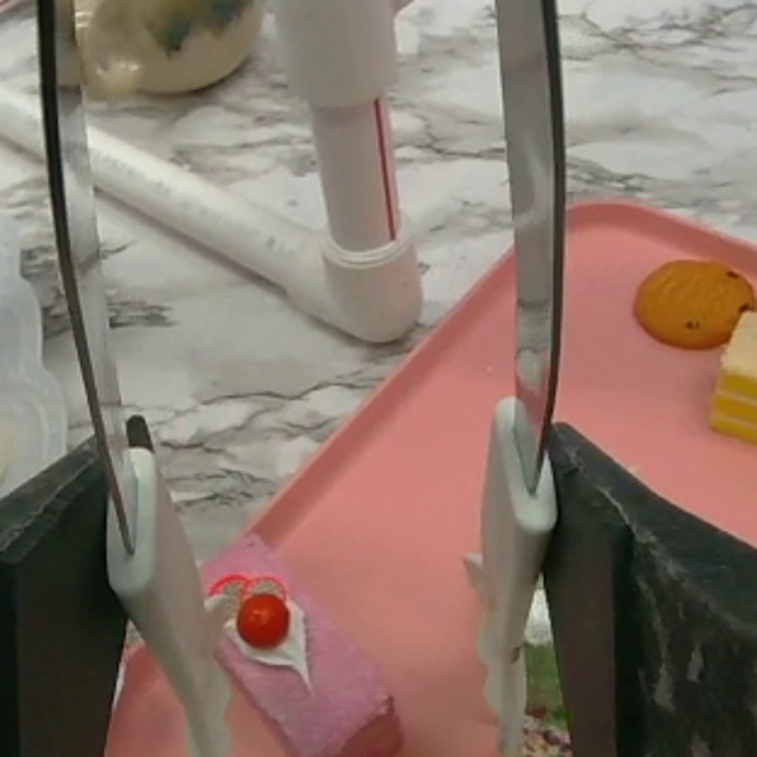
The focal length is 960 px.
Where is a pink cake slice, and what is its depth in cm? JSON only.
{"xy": [333, 719], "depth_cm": 23.5}
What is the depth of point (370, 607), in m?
0.287
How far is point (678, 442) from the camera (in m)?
0.314
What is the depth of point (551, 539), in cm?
12.2
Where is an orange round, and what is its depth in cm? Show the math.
Location: (687, 304)
Opposite edges: (634, 304), (755, 304)
Apparent size = 755 - 634 = 121 px
Real size ~ 4.3 cm
Depth = focal length * real size / apparent size = 960 * 4.3 / 121 = 34.1 cm
